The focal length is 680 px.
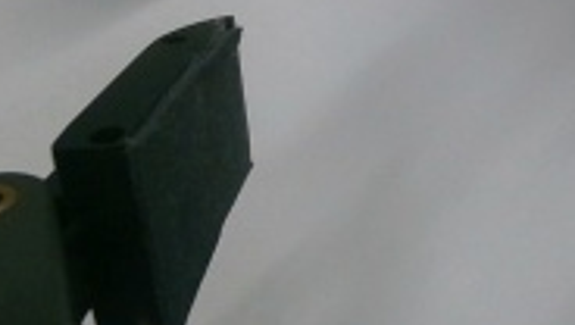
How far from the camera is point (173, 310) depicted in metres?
0.09

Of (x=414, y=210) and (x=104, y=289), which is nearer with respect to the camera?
(x=104, y=289)

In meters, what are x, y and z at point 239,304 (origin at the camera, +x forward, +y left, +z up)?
(0.155, 0.009, -0.030)

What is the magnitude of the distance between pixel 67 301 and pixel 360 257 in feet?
0.34

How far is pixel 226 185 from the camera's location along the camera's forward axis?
103 mm

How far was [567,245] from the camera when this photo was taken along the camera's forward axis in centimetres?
16.7

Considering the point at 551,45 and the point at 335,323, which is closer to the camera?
the point at 335,323

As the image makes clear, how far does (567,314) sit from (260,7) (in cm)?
11.3

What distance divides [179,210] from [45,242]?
0.02 metres

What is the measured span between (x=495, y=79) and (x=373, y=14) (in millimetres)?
40

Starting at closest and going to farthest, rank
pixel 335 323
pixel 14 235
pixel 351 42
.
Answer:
pixel 14 235 → pixel 335 323 → pixel 351 42

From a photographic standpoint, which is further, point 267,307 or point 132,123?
point 267,307

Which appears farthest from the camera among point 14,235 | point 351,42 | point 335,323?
point 351,42

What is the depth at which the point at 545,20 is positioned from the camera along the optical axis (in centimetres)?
19.8

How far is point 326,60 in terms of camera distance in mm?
184

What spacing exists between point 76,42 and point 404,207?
91 millimetres

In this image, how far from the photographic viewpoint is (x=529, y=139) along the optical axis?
0.590 ft

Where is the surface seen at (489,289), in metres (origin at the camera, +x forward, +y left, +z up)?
(0.161, -0.049, -0.031)

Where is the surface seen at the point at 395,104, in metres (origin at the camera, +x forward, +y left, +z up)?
(0.180, -0.029, 0.015)

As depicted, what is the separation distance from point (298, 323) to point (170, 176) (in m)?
0.08

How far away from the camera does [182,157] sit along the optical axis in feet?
0.29

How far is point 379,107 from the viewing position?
0.18 meters

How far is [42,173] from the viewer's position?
0.16 meters
